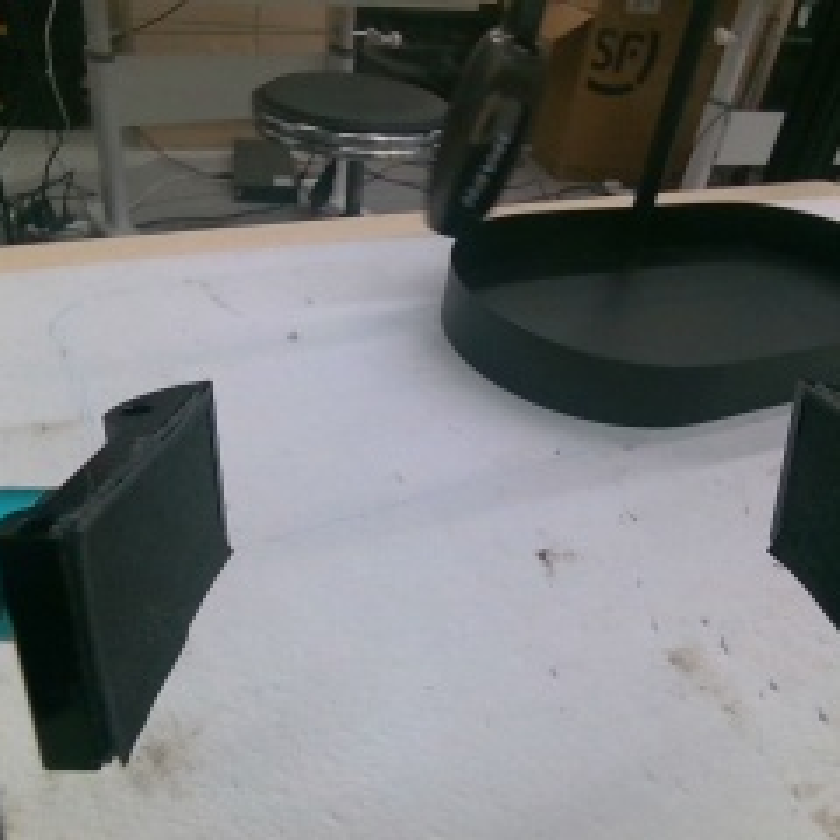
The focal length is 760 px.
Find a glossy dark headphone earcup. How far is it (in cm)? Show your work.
Pixel: (488, 120)
Edge pixels: (444, 122), (520, 147)
Span in the image = √((520 − 444)² + (147 − 122)²) = 80 px
True span ≈ 3.7 cm
Depth = focal length × true span ÷ span in the image = 760 × 3.7 ÷ 80 = 35.1 cm
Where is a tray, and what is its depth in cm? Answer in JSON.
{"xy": [649, 320], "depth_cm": 39.6}
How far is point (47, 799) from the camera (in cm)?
16.6
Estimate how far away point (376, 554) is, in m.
0.24
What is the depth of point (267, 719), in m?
0.19
